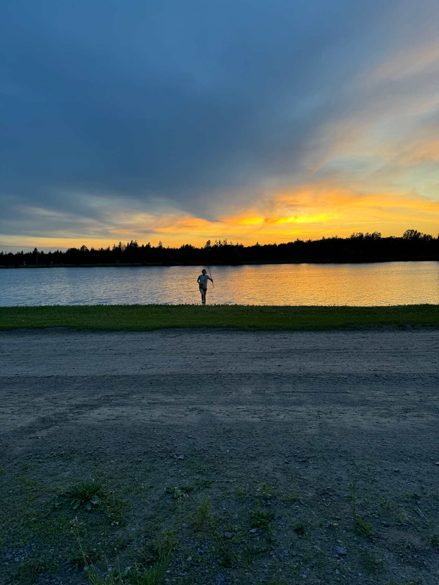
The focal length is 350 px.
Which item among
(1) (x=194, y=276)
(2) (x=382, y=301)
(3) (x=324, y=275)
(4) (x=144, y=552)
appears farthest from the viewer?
(1) (x=194, y=276)

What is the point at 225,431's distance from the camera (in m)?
4.58

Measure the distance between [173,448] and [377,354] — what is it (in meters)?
5.89

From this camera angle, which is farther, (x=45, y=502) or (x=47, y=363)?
(x=47, y=363)

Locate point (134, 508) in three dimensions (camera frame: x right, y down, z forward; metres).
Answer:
(-0.77, 1.95, 3.18)

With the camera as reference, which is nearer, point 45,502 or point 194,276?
point 45,502

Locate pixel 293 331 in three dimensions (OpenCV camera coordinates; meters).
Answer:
(2.39, 1.25, 11.41)

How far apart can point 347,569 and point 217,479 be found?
1425 millimetres

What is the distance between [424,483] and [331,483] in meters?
0.92

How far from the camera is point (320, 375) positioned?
22.2 ft

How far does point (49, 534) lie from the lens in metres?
2.91

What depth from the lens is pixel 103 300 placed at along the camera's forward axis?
101 feet

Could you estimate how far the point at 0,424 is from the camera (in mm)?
4898

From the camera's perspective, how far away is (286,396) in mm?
5734

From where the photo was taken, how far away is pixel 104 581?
97.0 inches

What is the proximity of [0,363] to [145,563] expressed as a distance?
7.07m

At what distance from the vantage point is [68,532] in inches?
116

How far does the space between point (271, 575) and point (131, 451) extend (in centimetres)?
215

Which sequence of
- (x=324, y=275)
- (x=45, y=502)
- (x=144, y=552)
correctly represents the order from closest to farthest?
(x=144, y=552)
(x=45, y=502)
(x=324, y=275)

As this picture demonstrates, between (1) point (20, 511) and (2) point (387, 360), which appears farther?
(2) point (387, 360)

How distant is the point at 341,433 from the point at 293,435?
0.61 m

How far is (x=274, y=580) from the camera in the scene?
97.3 inches

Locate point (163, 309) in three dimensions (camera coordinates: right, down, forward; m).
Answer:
(-2.77, 0.83, 17.42)
